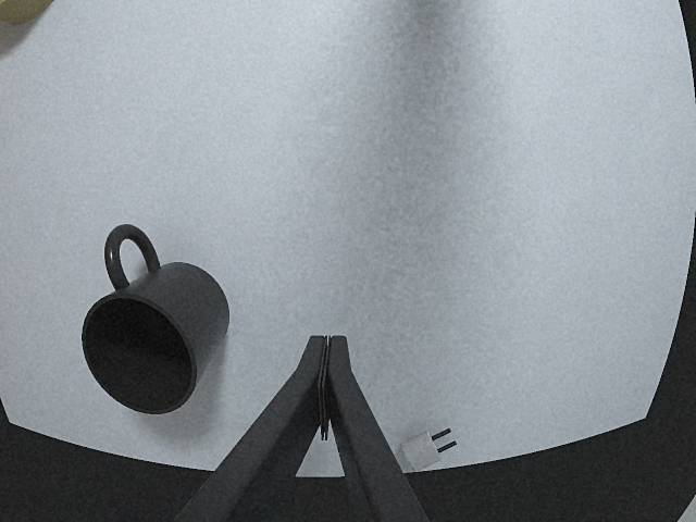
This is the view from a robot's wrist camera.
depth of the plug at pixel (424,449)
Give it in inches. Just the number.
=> 11.0
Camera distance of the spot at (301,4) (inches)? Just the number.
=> 8.7
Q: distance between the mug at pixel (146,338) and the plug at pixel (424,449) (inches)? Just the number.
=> 9.9
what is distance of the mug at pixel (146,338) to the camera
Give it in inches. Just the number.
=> 9.7
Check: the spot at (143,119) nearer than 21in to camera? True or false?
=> true
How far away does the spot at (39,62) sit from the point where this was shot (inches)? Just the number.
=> 7.9
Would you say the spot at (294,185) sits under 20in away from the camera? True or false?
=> true
